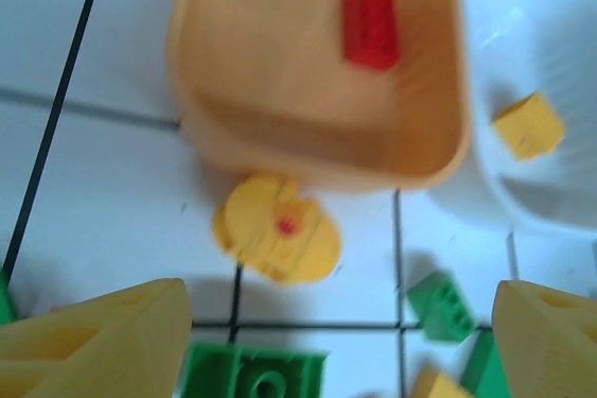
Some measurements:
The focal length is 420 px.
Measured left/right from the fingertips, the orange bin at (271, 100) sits forty-one millimetres left.
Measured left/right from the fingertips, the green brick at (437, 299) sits fifty-five millimetres right.
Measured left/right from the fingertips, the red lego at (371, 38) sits twenty-two millimetres right.
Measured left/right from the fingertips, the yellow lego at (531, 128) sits one hundred forty-eight millimetres right.
